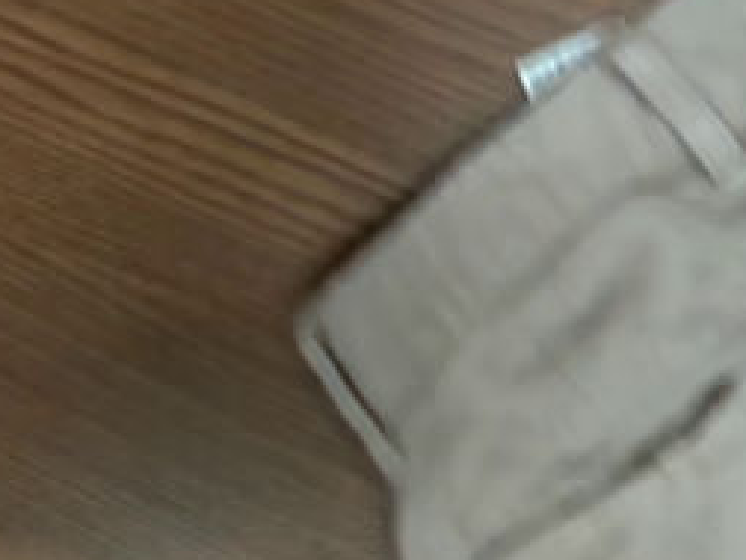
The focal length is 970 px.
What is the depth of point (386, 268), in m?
0.305
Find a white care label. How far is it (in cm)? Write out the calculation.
Position in the image: (566, 51)
Endpoints: (521, 83), (617, 19)
Size in pixels = √((617 − 521)² + (83 − 19)²) = 115 px
Actual size ≈ 3.5 cm
Depth = focal length × actual size / size in pixels = 970 × 3.5 / 115 = 29.5 cm
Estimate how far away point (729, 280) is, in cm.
29.8
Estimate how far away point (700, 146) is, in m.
0.296
